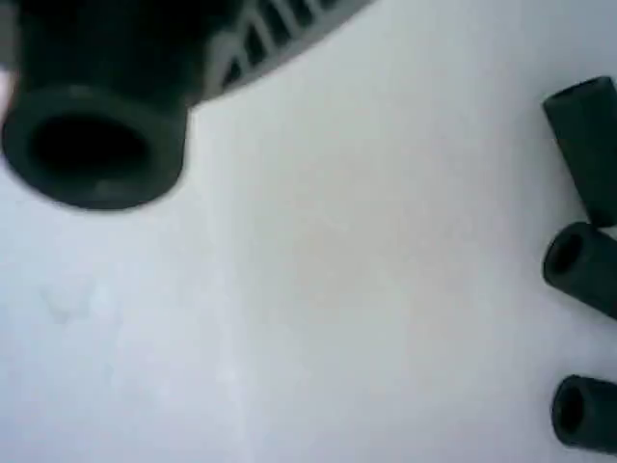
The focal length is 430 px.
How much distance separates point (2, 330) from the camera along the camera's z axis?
0.24 meters

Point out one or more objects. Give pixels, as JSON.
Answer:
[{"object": "black sleeve", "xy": [92, 145]}]
